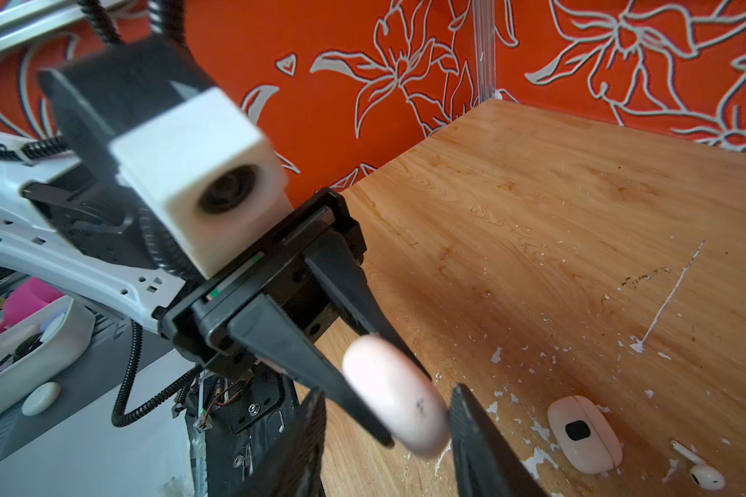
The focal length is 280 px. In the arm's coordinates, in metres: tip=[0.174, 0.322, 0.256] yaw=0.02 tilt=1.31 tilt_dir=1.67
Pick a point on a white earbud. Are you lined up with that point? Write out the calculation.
White earbud: pixel (706, 475)
Going straight down, the gripper lands at: (394, 405)
Gap right in the picture ≈ 0.186 m
Gap up in the picture ≈ 0.013 m (measured in the arm's xy plane; from this camera angle, the point appears below the landing spot)
Picture right, in the arm's axes = (cos(yaw), sin(yaw)) = (cos(0.02), sin(0.02)) = (1.000, 0.020)
Picture up, in the arm's axes = (-sin(yaw), cos(yaw)) = (-0.020, 1.000)
Move = gap right × picture right + gap up × picture up = 0.186 × (1.000, 0.020) + 0.013 × (-0.020, 1.000) = (0.186, 0.017) m
New position = tip + move = (0.174, 0.322) + (0.186, 0.017) = (0.360, 0.339) m
Length of the move = √(0.186² + 0.017²) = 0.187 m
Lined up (within 0.02 m)? 0.187 ≥ 0.02, so no
